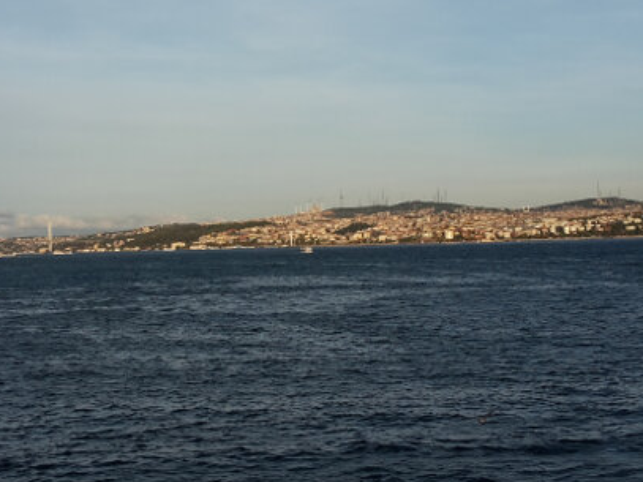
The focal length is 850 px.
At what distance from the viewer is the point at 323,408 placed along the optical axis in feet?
150

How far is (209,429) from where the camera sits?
41235mm

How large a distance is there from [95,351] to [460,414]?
36.0 metres

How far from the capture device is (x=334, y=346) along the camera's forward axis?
70.1 meters

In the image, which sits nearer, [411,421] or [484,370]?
[411,421]

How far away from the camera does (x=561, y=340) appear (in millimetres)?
71969

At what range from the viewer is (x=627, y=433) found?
3978 cm

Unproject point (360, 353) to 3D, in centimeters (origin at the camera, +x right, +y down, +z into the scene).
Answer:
(284, 847, 6592)

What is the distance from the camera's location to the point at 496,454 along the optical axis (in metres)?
36.5

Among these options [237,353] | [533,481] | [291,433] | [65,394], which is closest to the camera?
[533,481]

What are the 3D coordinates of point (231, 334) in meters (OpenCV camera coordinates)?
(-8.51, 8.76, 80.01)

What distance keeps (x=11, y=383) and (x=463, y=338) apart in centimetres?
3718

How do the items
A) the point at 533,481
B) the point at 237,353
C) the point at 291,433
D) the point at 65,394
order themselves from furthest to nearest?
the point at 237,353
the point at 65,394
the point at 291,433
the point at 533,481

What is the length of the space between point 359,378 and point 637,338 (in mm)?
28405

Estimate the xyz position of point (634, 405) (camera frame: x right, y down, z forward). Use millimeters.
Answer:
(15556, 8238, 45964)

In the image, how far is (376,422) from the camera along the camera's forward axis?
4245 cm

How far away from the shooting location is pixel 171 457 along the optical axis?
36315 millimetres

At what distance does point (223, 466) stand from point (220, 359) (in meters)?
28.8

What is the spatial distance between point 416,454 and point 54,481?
1477cm

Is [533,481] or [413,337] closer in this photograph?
[533,481]

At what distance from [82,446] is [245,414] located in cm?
930

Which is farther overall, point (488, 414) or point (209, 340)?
point (209, 340)

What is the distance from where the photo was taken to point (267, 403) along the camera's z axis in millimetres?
47014
